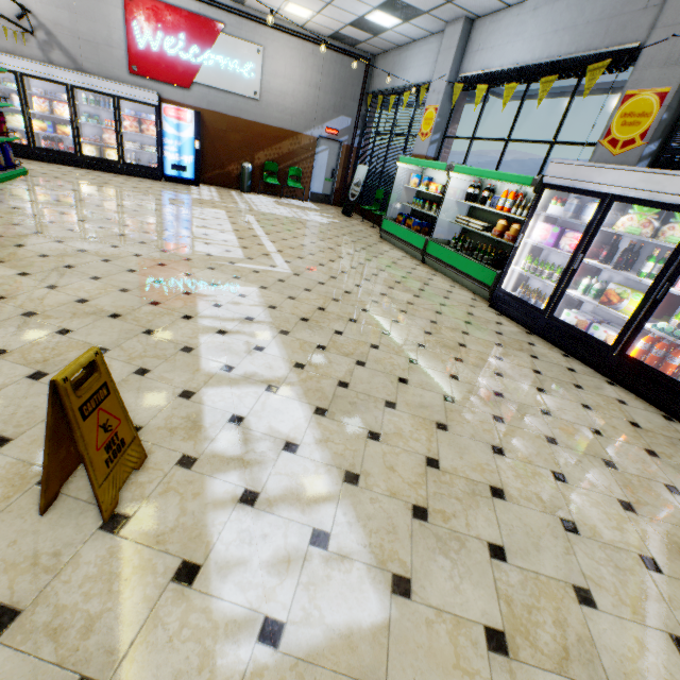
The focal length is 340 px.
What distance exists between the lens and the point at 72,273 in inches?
150

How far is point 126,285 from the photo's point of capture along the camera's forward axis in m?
3.83

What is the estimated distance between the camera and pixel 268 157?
12.1 metres

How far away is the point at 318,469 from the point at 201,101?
41.3ft

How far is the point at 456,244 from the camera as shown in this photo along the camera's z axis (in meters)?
7.47

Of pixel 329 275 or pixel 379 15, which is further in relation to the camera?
pixel 379 15

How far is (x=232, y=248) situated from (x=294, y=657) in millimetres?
5633

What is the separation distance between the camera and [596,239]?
4500 mm

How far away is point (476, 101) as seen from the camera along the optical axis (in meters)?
7.27

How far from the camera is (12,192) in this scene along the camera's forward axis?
20.2 ft

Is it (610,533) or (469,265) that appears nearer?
(610,533)

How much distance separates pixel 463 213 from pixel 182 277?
617cm

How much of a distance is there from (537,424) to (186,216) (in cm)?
739

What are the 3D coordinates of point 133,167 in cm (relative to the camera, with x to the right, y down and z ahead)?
(-617, -515, 1015)

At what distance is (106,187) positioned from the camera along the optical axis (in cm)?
817

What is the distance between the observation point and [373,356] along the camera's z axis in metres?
3.53

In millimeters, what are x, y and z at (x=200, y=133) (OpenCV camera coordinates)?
(-4270, -6316, 10391)

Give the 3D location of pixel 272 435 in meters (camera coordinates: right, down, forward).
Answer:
(-0.46, 0.64, 2.30)

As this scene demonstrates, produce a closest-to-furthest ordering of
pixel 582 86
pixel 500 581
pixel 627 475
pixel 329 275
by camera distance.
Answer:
pixel 500 581 < pixel 627 475 < pixel 329 275 < pixel 582 86

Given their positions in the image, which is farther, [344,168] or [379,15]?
[344,168]

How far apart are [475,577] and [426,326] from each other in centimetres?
316

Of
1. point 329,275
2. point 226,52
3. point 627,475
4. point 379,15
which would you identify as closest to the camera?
point 627,475

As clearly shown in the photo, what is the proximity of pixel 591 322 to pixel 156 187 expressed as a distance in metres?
10.6
